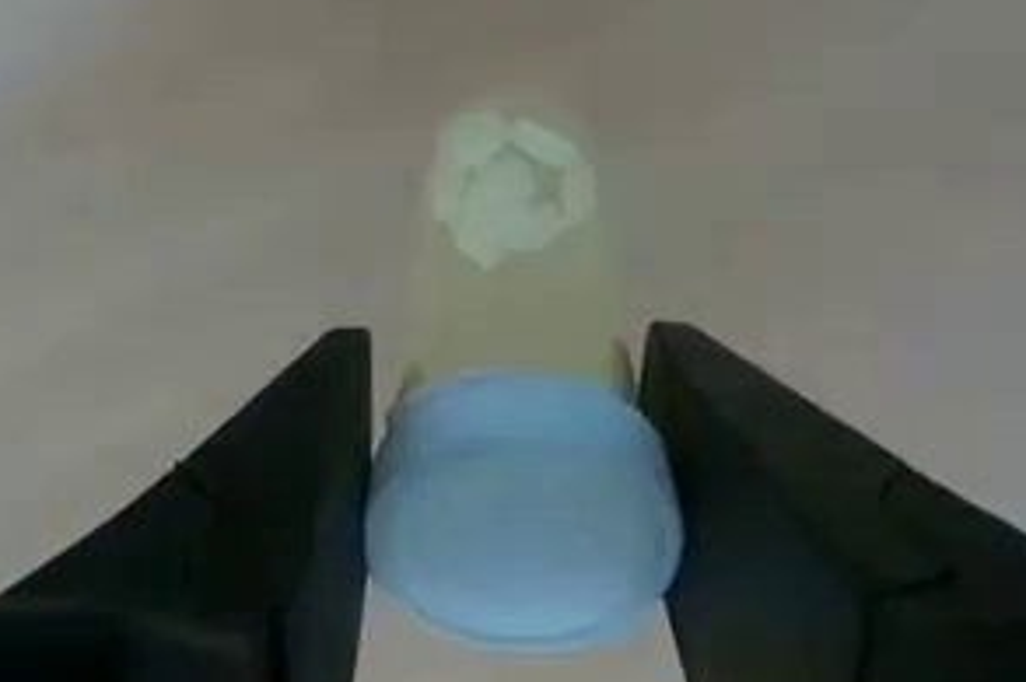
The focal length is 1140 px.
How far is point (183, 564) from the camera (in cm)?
6.2
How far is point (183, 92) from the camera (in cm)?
15.6
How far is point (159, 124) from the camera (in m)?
0.158
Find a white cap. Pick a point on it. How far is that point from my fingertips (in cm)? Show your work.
Where the fingertips would meet: at (494, 379), depth ~ 10.9 cm
White cap: at (527, 533), depth ~ 8.8 cm
Ahead = object depth - fingertip depth = 8.8 - 10.9 = -2.1 cm
Right of the fingertips ~ 0.0 cm
Down from the fingertips ~ 0.8 cm
Total distance = sqrt(ahead**2 + right**2 + down**2) = sqrt((-2.1)**2 + 0.0**2 + 0.8**2) = 2.2 cm
